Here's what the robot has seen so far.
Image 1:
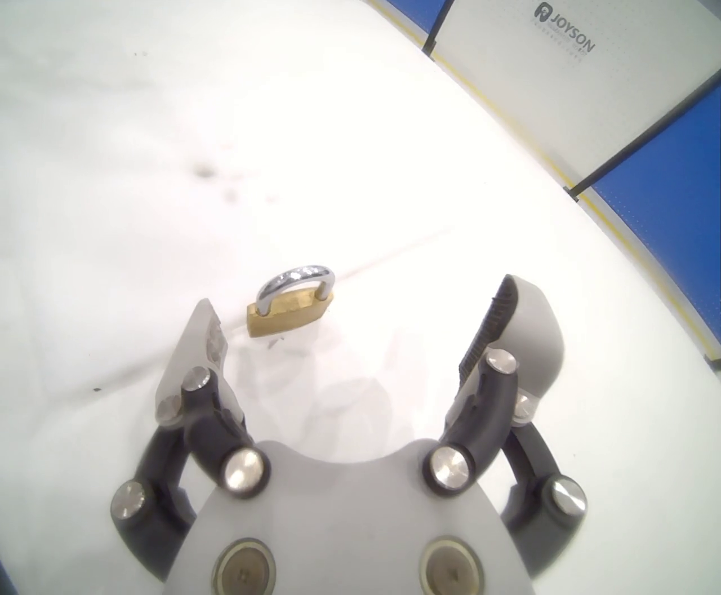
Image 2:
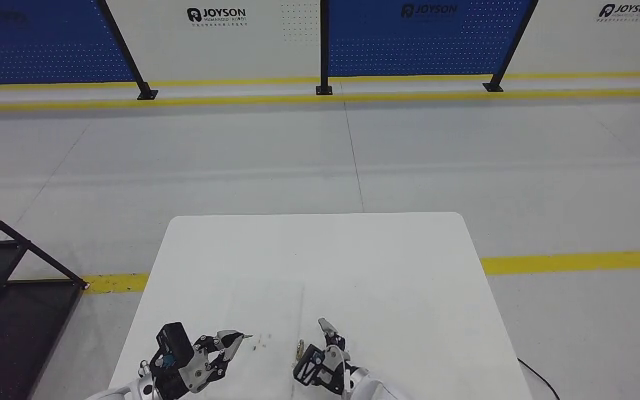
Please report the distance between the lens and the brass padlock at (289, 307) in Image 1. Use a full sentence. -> The range from the camera to the brass padlock at (289, 307) in Image 1 is 14.4 cm.
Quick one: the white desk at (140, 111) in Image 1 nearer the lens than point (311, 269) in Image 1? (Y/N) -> N
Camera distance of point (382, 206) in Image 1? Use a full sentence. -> Measured from the camera, point (382, 206) in Image 1 is 24.2 cm away.
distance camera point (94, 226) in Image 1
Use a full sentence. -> The image puts point (94, 226) in Image 1 at a depth of 15.6 cm.
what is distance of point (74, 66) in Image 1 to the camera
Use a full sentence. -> Looking through the camera, point (74, 66) in Image 1 is about 19.7 cm away.
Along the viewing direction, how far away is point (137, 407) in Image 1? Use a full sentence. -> The range from the camera to point (137, 407) in Image 1 is 13.1 cm.
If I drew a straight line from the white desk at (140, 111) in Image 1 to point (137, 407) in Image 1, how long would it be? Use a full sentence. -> The Euclidean distance from the white desk at (140, 111) in Image 1 to point (137, 407) in Image 1 measures 21.5 cm.
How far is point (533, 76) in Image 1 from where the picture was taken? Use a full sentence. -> Point (533, 76) in Image 1 lies at roughly 158.3 cm from the camera.
